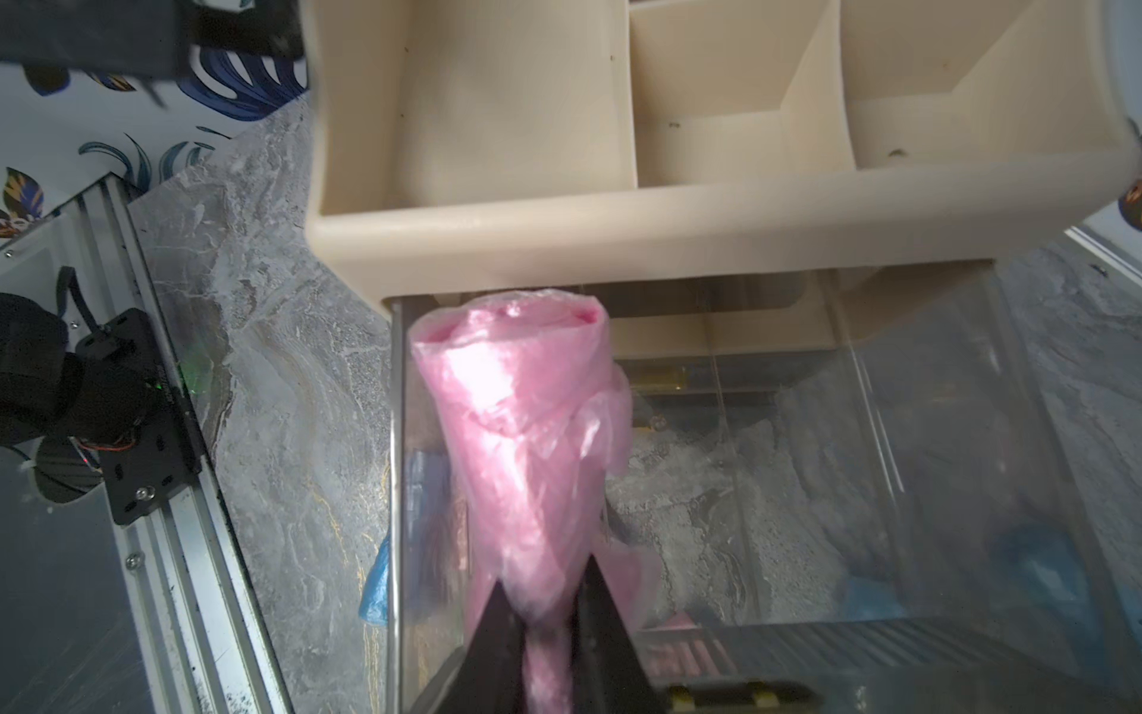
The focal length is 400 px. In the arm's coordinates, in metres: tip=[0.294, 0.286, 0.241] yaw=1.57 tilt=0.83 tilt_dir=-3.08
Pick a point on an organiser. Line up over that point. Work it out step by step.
Organiser: at (617, 234)
Going straight down, the gripper lands at: (555, 577)
Gap right in the picture ≈ 0.017 m
Gap up in the picture ≈ 0.077 m
Picture right, in the arm's axes = (cos(yaw), sin(yaw)) = (cos(1.57), sin(1.57)) = (0.001, 1.000)
Picture up, in the arm's axes = (-sin(yaw), cos(yaw)) = (-1.000, 0.001)
Move = gap right · picture right + gap up · picture up = 0.017 · (0.001, 1.000) + 0.077 · (-1.000, 0.001) = (-0.077, 0.017) m
New position = tip + move = (0.294, 0.286) + (-0.077, 0.017) = (0.217, 0.303) m
Distance to move = √((-0.077)² + 0.017²) = 0.079 m
Lined up already (within 0.02 m)? 0.079 ≥ 0.02, so no
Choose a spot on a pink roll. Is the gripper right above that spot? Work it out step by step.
Pink roll: at (526, 432)
Going straight down, the gripper lands at: (555, 577)
Gap right in the picture ≈ -0.003 m
Gap up in the picture ≈ 0.026 m
Picture right, in the arm's axes = (cos(yaw), sin(yaw)) = (cos(1.57), sin(1.57)) = (0.001, 1.000)
Picture up, in the arm's axes = (-sin(yaw), cos(yaw)) = (-1.000, 0.001)
Move = gap right · picture right + gap up · picture up = -0.003 · (0.001, 1.000) + 0.026 · (-1.000, 0.001) = (-0.026, -0.003) m
New position = tip + move = (0.294, 0.286) + (-0.026, -0.003) = (0.268, 0.283) m
Distance to move = √((-0.026)² + (-0.003)²) = 0.026 m
Lined up (within 0.02 m)? 0.026 ≥ 0.02, so no
